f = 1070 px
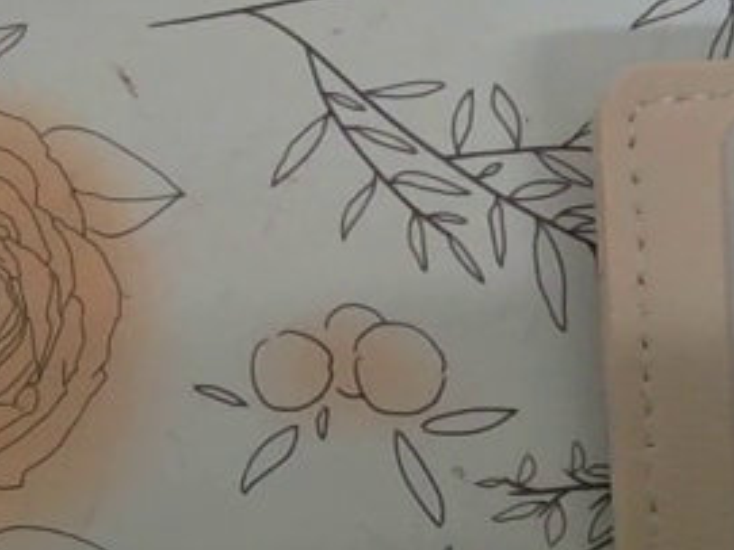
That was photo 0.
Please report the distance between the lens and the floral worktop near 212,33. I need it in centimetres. 11.0
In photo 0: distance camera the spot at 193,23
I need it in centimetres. 11.0
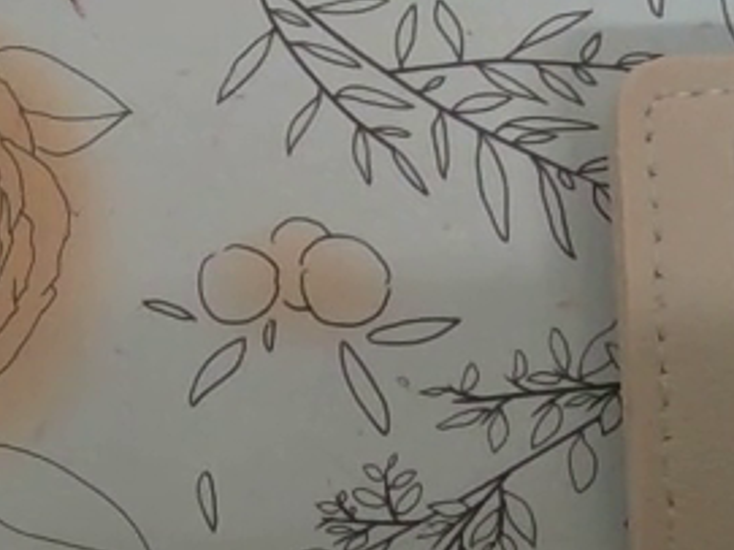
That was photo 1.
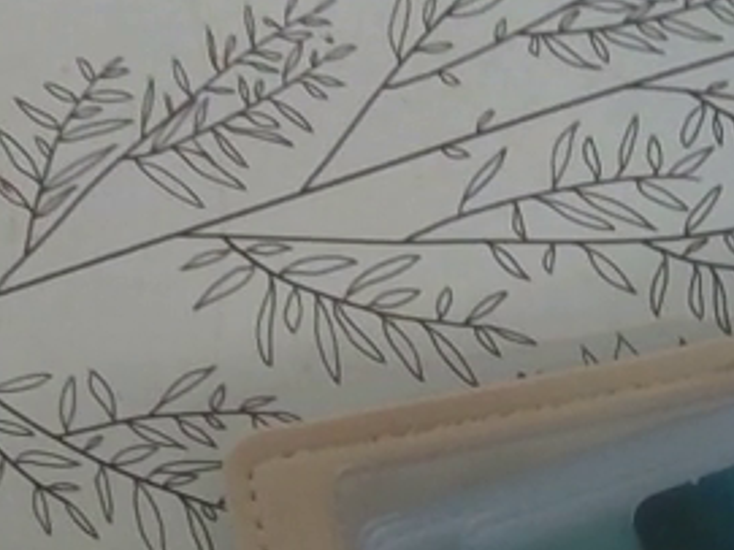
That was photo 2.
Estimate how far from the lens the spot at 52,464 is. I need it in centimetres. 12.5
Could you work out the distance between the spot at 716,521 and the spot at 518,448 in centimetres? 2.3
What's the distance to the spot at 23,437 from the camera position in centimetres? 12.6
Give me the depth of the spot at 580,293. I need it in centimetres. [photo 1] 10.7
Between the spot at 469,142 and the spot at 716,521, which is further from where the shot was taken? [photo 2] spot at 469,142
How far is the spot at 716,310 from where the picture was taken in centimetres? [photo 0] 10.4
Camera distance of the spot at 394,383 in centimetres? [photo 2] 12.7
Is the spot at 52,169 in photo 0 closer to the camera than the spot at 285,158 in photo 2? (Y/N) Y.
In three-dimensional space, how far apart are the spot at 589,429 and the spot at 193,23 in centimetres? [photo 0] 5.7
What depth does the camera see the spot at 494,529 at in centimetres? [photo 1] 10.6
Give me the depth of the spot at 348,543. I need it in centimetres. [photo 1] 10.6
